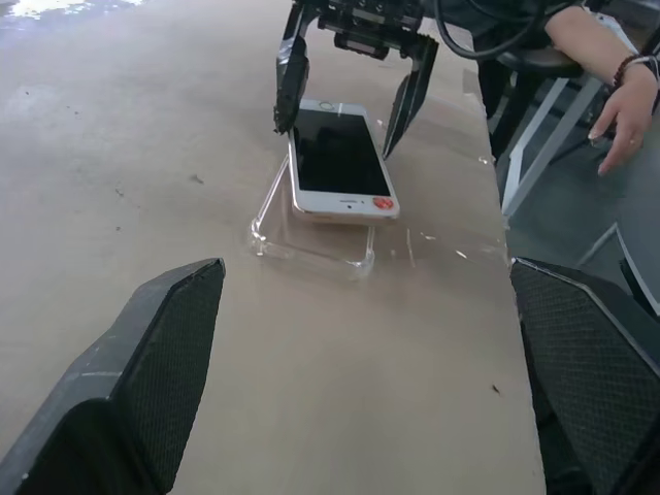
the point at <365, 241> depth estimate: 21.2 centimeters
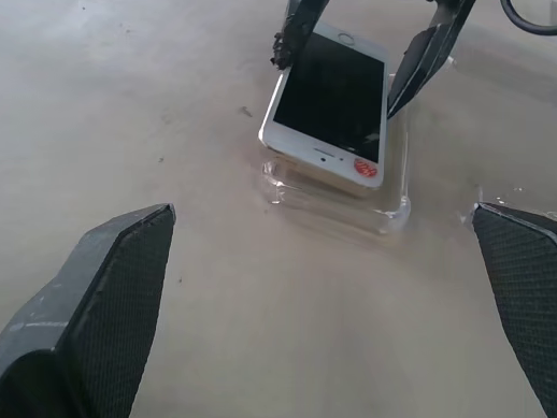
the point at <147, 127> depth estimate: 18.8 centimeters
